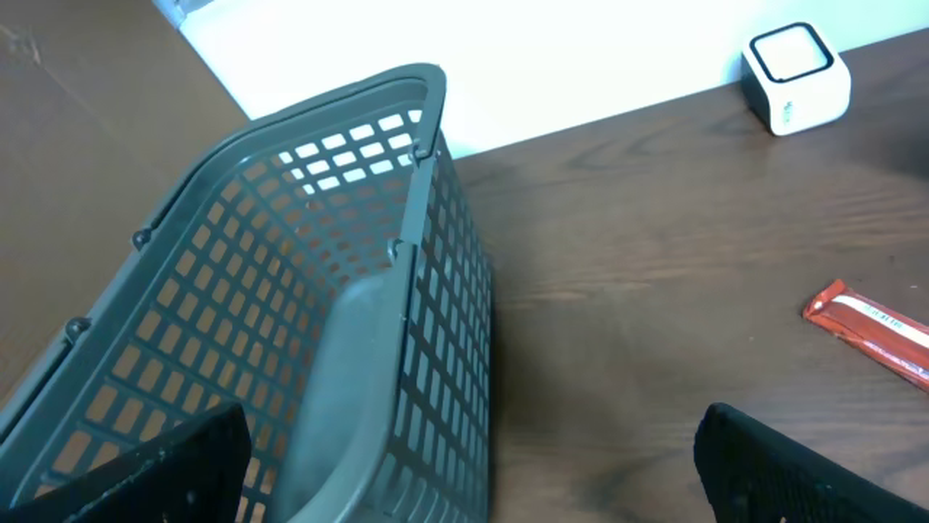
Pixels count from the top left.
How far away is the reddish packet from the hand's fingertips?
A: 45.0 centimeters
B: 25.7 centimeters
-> A
